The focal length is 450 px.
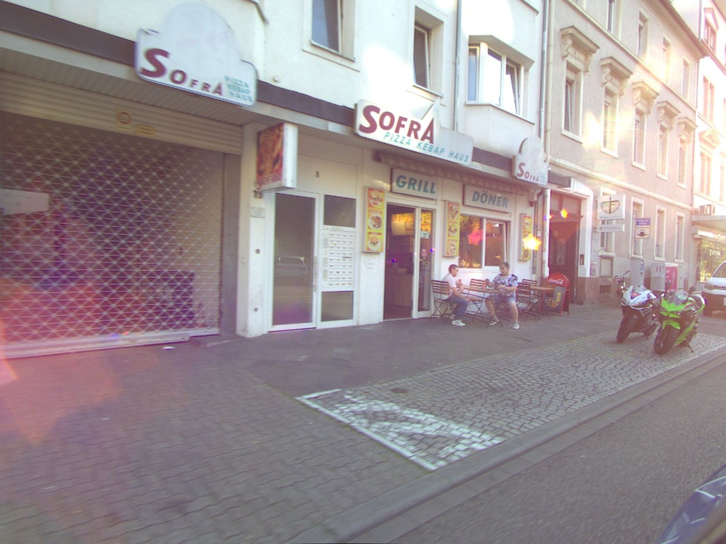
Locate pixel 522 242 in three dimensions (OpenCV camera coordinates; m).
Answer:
(4.33, -0.77, 12.39)

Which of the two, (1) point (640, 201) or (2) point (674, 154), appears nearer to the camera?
(1) point (640, 201)

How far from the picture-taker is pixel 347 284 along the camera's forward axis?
8.48m

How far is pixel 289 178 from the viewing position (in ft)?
21.3

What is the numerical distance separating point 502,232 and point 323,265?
21.1ft

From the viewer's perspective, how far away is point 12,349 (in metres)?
5.48

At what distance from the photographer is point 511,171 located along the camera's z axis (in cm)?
1017

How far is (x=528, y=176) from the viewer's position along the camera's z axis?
1037cm

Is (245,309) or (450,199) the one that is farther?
(450,199)

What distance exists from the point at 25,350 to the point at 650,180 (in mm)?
21159

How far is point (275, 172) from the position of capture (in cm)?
657

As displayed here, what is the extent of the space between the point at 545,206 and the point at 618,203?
363 centimetres

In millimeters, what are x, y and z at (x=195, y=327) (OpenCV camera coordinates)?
(-2863, 917, 7617)

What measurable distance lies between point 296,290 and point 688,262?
843 inches

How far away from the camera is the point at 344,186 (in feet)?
27.4

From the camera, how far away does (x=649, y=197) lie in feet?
61.3

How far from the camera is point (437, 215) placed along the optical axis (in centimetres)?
1020

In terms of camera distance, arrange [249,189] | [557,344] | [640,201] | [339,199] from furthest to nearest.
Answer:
[640,201], [339,199], [557,344], [249,189]

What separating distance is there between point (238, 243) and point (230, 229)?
0.27 metres

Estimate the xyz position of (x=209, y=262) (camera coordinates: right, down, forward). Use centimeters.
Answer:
(-287, -17, 833)

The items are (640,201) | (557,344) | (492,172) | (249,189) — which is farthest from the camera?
(640,201)

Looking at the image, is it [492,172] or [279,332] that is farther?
[492,172]

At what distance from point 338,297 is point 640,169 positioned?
1495cm
